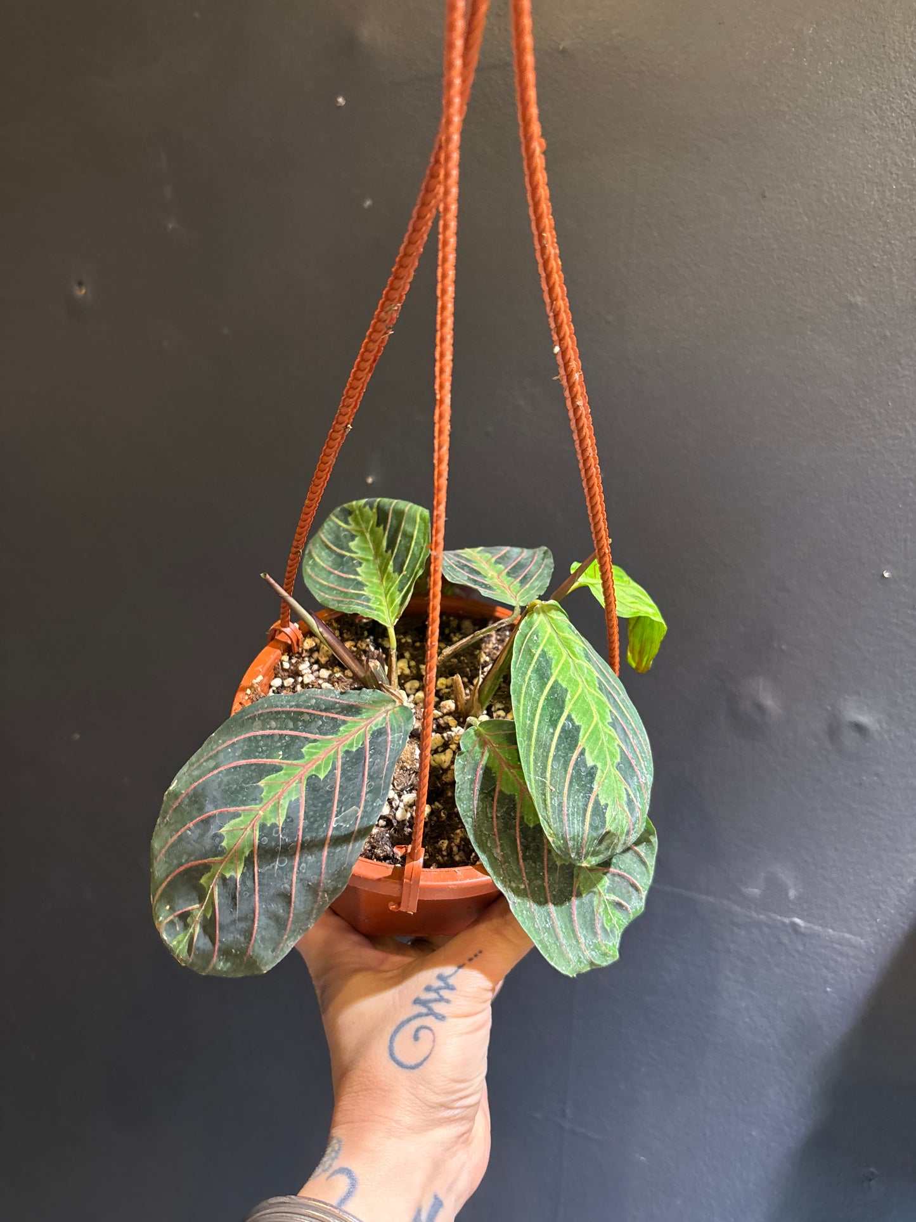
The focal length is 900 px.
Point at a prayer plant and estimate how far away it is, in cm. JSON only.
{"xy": [349, 752], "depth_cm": 31.9}
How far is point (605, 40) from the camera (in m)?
0.50
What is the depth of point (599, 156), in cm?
51.5
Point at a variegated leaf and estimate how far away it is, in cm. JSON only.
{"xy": [271, 825], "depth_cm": 30.7}
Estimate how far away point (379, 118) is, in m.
0.54
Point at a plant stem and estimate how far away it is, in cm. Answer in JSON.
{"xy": [326, 637], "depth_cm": 36.5}
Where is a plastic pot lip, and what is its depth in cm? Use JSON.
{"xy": [364, 865], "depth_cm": 33.2}
